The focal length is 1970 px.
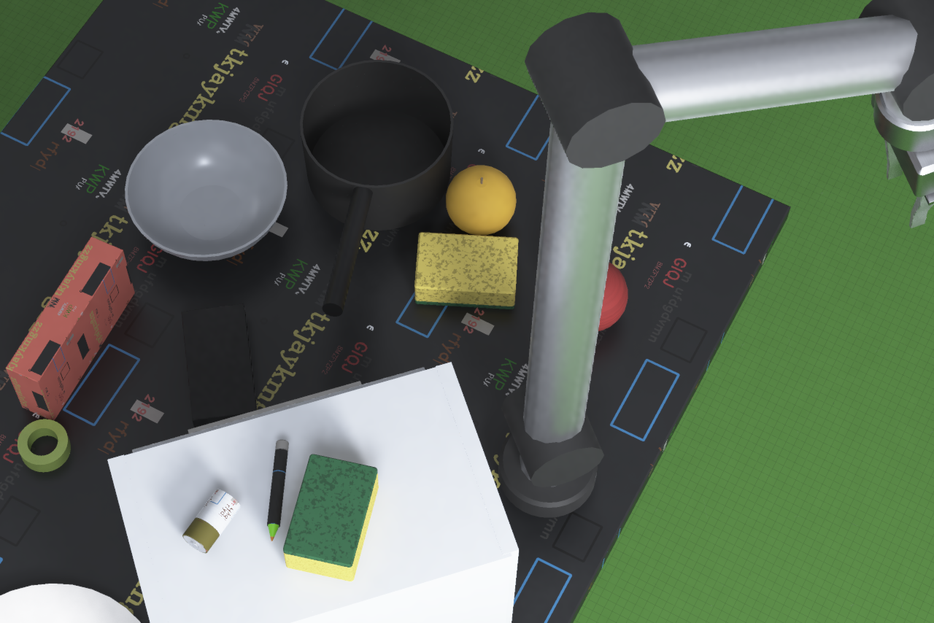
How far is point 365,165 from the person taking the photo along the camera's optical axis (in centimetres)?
226.3

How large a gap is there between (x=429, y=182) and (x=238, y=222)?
0.225 meters

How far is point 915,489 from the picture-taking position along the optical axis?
3117mm

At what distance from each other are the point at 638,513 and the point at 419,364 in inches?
40.56

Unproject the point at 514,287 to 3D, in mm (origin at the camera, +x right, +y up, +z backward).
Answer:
(51, 27, -2151)

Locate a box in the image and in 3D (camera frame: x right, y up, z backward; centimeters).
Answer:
(71, 329), at (-41.2, -1.9, -205.4)

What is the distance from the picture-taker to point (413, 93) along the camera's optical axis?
225.5cm

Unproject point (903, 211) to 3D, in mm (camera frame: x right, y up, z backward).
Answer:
(744, 171, -3362)

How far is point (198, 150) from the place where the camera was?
2.244 metres

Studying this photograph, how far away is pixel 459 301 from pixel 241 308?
0.239 meters

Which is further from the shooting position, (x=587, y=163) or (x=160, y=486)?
(x=160, y=486)

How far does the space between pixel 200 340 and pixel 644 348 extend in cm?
48.4

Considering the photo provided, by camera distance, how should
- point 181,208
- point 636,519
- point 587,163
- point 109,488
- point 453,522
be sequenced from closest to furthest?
1. point 587,163
2. point 453,522
3. point 109,488
4. point 181,208
5. point 636,519

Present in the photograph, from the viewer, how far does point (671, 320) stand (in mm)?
2178

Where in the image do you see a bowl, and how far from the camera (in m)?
(206,190), 2.244 m

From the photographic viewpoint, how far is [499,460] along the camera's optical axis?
206.0 cm

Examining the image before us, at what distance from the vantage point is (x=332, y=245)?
7.273 feet

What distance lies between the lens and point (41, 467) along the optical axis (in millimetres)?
2071

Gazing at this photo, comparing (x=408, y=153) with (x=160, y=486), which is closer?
(x=160, y=486)
